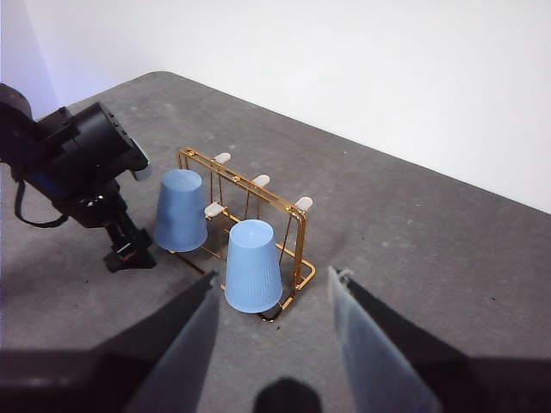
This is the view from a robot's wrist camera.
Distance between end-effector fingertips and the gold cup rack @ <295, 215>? 352 mm
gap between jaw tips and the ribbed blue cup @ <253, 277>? 361 mm
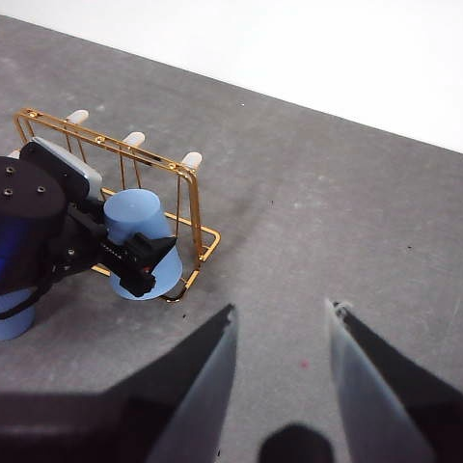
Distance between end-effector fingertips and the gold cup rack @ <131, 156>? 384 mm
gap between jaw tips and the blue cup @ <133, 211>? 337 mm
